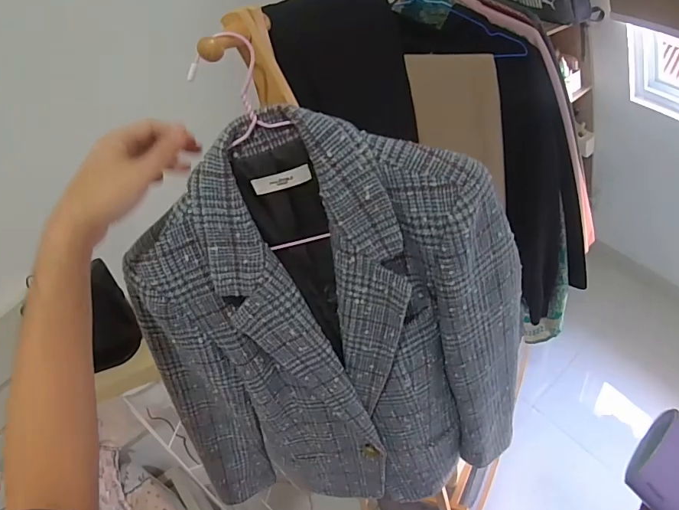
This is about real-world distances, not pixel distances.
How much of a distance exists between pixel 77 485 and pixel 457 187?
414 mm

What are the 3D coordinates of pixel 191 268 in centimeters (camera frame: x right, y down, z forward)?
(-14.7, 1.1, 45.4)

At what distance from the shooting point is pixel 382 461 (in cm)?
70.4

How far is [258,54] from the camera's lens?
374 millimetres

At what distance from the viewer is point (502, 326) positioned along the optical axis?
1.868ft

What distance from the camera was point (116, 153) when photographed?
0.377m

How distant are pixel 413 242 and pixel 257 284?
0.164 m

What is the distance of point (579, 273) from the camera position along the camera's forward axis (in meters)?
1.061

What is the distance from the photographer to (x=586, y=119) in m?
1.703

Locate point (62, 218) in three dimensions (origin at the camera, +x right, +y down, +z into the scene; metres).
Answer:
(-0.227, -0.039, 0.343)

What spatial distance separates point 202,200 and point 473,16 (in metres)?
0.673

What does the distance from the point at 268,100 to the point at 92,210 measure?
0.179 meters

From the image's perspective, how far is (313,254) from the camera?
1.620ft

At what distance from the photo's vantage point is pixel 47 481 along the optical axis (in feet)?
0.880

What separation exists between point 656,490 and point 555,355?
1.833 m

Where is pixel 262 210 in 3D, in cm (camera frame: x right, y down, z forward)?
(-7.3, -4.4, 44.7)

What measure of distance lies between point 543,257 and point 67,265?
3.188 feet

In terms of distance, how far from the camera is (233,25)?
0.357m
